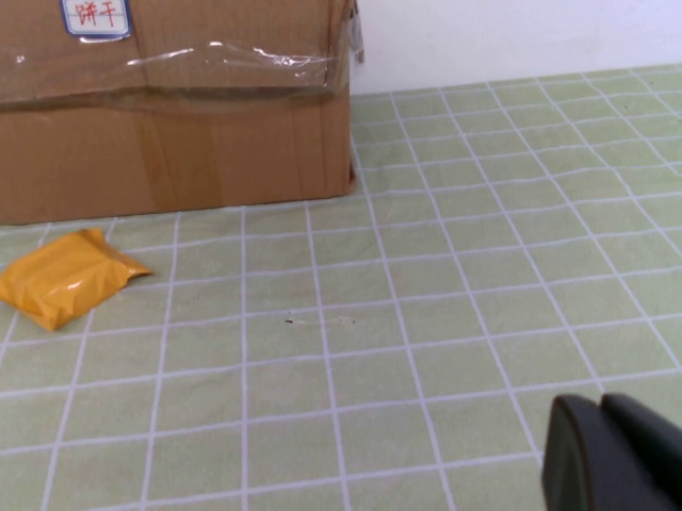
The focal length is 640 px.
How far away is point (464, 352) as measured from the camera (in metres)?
0.385

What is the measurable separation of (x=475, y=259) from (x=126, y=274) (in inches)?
9.37

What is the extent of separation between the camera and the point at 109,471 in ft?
1.092

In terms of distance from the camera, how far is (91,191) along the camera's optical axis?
1.592ft

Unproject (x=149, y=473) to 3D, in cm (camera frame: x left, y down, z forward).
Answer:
(9.6, 10.3, 33.1)

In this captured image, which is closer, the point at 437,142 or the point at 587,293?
the point at 587,293

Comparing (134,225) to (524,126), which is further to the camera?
(524,126)

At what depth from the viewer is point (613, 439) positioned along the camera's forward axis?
0.097 metres

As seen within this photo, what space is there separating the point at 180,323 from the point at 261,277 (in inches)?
2.52

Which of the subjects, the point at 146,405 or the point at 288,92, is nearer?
the point at 146,405

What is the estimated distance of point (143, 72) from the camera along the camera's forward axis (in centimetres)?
41.9

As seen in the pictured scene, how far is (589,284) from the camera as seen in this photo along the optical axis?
426 millimetres

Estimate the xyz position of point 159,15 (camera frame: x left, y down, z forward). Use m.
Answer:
(0.109, -0.156, 0.397)

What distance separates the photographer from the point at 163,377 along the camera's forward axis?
379mm

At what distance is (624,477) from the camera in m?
0.087

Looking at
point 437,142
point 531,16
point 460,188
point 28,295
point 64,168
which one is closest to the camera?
point 28,295

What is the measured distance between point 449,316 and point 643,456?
0.317 metres

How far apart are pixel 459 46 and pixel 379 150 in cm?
16.1

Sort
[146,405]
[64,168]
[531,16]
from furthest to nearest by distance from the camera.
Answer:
[531,16], [64,168], [146,405]

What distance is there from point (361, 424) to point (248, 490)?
0.068m

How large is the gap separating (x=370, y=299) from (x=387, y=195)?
0.124m

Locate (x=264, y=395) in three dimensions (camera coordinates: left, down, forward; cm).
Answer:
(4.2, 7.1, 36.6)

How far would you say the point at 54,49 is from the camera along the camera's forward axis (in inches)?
16.00
